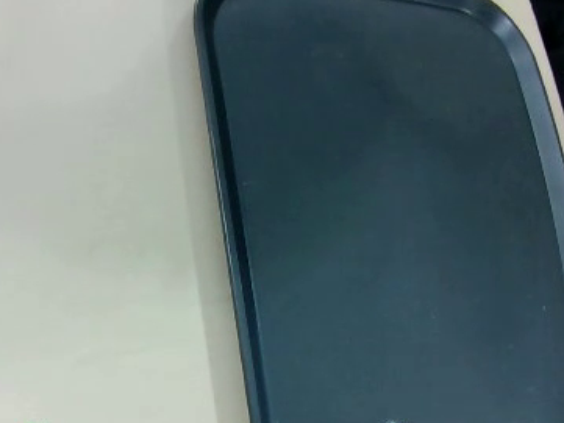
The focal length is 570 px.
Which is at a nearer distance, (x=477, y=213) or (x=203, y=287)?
(x=203, y=287)

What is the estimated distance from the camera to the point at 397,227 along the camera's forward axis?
1.070ft

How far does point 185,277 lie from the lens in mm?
274

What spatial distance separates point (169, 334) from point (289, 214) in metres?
0.090

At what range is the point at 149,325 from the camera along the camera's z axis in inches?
10.29

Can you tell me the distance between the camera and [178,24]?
0.308m

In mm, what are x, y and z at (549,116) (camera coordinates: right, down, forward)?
(206, -77, 398)

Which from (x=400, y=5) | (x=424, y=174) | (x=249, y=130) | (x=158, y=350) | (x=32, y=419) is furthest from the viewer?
(x=400, y=5)

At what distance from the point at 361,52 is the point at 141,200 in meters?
0.171

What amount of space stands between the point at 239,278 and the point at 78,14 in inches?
6.70

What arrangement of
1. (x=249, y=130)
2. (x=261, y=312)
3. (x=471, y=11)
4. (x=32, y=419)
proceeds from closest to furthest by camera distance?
(x=32, y=419)
(x=261, y=312)
(x=249, y=130)
(x=471, y=11)

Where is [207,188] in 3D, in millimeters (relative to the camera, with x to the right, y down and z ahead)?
(-38, -12, 290)

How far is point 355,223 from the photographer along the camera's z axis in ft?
1.036

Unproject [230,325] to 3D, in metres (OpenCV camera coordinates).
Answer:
(-0.025, 0.057, 0.277)

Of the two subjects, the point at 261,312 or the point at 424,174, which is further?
the point at 424,174

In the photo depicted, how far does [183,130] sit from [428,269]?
163 mm

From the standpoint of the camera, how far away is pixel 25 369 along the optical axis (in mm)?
234

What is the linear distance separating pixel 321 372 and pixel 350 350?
0.021 metres

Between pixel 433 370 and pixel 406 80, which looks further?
pixel 406 80

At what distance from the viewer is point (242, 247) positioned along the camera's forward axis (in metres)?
0.285

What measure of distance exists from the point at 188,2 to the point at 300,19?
6.9 centimetres

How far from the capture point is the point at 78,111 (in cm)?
27.4

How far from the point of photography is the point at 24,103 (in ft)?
0.865
